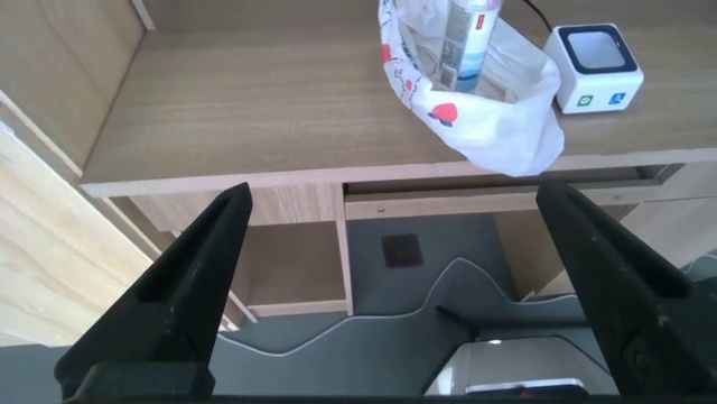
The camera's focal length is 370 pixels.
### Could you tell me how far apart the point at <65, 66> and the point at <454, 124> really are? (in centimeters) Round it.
45 centimeters.

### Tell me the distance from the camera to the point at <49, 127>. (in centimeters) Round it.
40 centimeters.

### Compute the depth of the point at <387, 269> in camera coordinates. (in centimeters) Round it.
110 centimeters.

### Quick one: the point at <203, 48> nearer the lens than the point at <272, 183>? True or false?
False.

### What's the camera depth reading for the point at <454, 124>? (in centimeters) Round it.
38 centimeters.

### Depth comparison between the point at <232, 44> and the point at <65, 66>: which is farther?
The point at <232, 44>.

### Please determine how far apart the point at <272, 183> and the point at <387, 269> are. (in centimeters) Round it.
71 centimeters.

